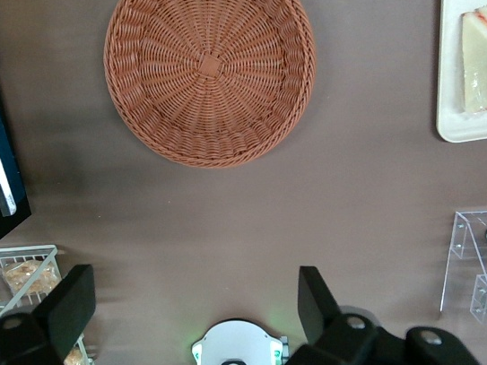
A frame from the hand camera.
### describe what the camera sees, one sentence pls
A round woven wicker basket sits on a plain grey-brown surface, with a white tray holding a wrapped item at top right, a white wire basket with wrapped food at lower left, a clear plastic piece at right, and black gripper fingers and a white device at the bottom.

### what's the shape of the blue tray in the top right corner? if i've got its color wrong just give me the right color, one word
White

### How far ahead of the fingertips is the round reddish-brown basket at (209, 56), measured along the gripper's pointing direction? Measure in cm.
37.7cm

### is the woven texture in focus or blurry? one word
Focused

